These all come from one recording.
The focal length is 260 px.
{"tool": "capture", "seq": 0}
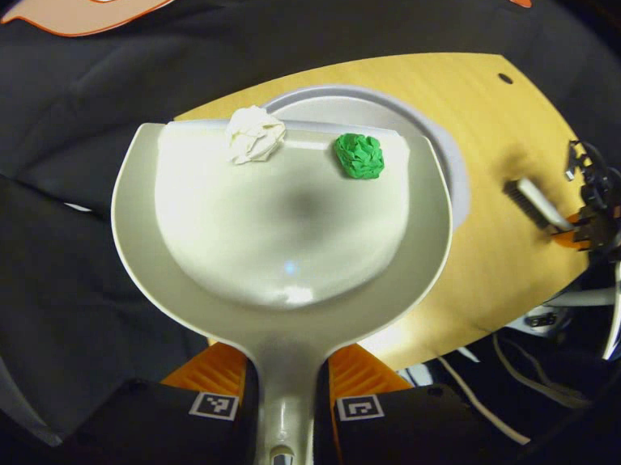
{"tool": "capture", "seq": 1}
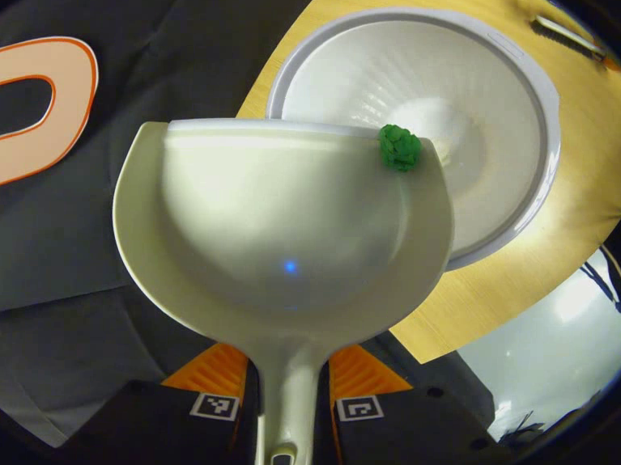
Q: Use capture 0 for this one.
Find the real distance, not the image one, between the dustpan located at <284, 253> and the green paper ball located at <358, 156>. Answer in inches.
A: 3.2
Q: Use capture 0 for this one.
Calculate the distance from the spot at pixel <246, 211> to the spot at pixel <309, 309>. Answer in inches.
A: 3.1
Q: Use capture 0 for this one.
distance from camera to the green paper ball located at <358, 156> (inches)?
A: 6.0
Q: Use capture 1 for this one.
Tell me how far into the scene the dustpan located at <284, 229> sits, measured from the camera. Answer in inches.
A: 6.3
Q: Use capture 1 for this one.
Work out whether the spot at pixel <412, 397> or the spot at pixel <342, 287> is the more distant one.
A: spot at pixel <342, 287>
